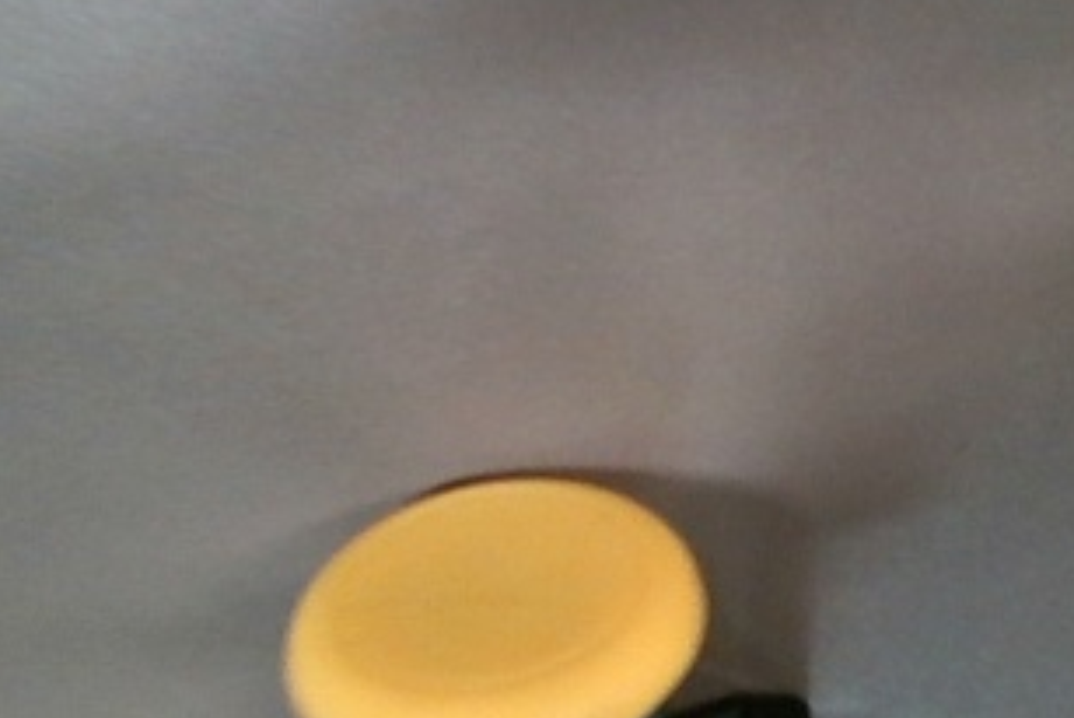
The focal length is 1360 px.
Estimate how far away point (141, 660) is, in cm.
15.3
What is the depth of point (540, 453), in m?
0.139
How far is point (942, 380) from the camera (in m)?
0.133
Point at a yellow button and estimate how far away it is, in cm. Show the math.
Location: (502, 621)
Opposite edges: (291, 699), (695, 563)
Size in the image = sqrt((695 - 291)**2 + (699 - 563)**2) = 426 px
Real size ~ 3.9 cm
Depth = focal length * real size / size in the image = 1360 * 3.9 / 426 = 12.5 cm
